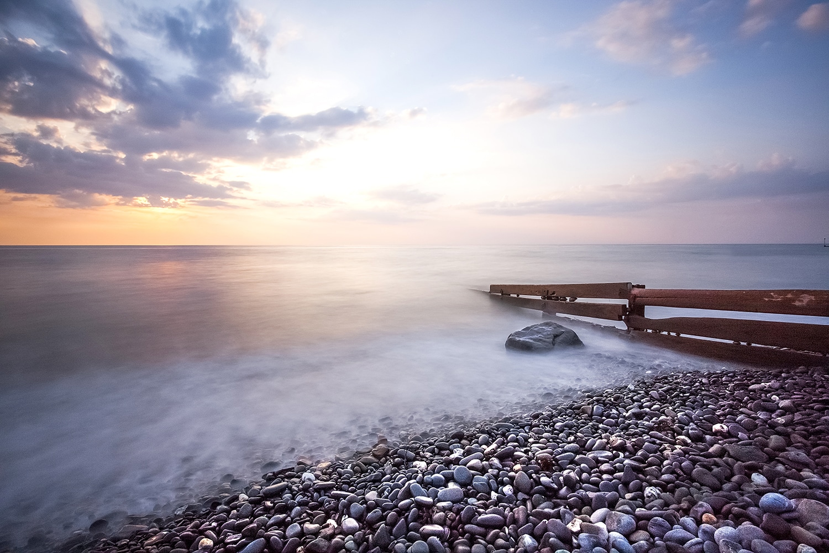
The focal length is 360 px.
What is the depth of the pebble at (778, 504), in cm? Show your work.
Edges: (759, 502), (794, 506)
Physical span ≈ 20.5 cm
Apparent span = √((794 − 759)² + (506 − 502)²) = 35 px
Depth = focal length × physical span ÷ apparent span = 360 × 20.5 ÷ 35 = 210.9 cm
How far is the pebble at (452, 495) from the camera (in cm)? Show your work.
Edges: (437, 493), (463, 496)
Physical span ≈ 18.7 cm
Apparent span = √((463 − 437)² + (496 − 493)²) = 26 px
Depth = focal length × physical span ÷ apparent span = 360 × 18.7 ÷ 26 = 258.9 cm
